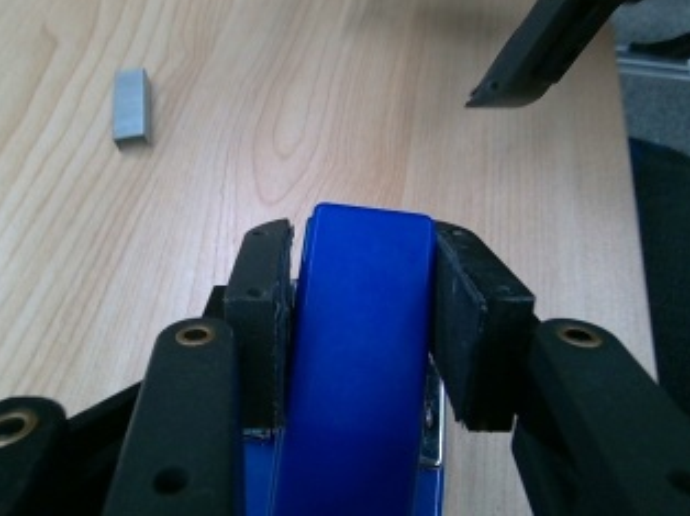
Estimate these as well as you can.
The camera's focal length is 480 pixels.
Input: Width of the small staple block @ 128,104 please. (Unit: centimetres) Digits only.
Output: 1.4
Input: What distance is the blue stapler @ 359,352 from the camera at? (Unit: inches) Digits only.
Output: 3.4
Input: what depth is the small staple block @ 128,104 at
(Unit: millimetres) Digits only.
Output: 188
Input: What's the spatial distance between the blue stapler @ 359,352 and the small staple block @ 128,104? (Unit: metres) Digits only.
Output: 0.151
